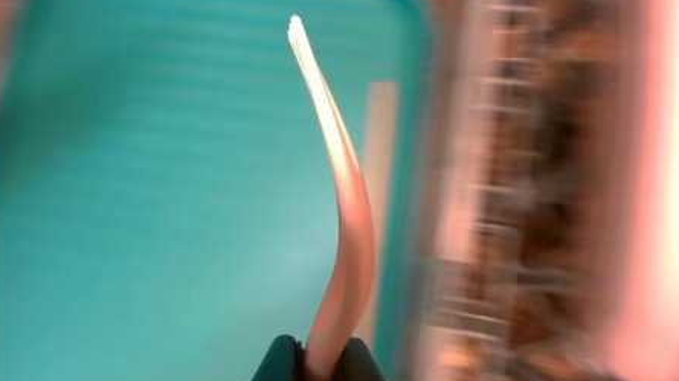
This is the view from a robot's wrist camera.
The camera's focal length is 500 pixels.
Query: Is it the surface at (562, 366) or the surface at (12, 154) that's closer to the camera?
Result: the surface at (562, 366)
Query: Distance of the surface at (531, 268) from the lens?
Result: about 12 inches
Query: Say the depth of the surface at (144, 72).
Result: about 14 inches
